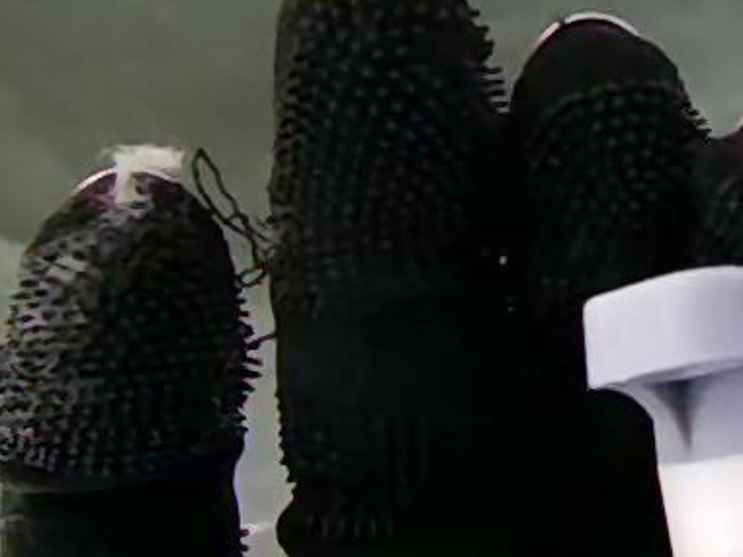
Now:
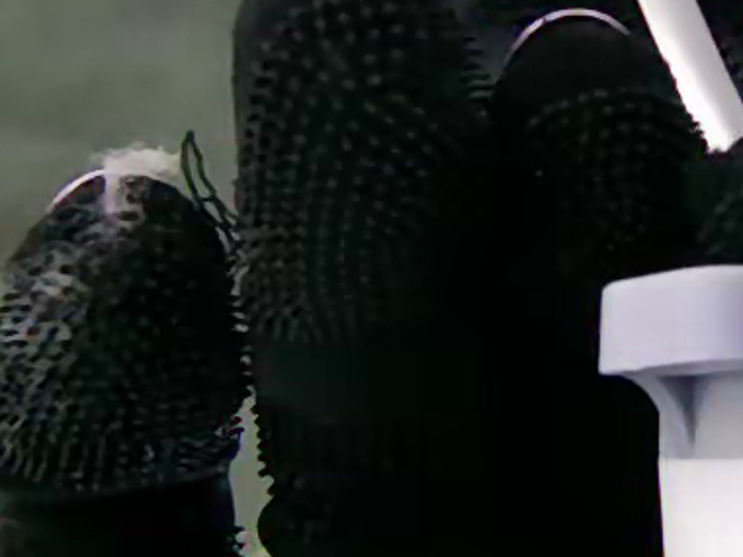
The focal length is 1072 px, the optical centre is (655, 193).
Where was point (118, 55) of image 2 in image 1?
out of view
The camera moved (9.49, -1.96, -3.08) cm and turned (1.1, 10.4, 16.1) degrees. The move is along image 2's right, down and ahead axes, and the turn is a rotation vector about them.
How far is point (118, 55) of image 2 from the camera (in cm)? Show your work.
Same point in image 1: out of view, so can't triangulate
Estimated depth ≈ 66.1 cm
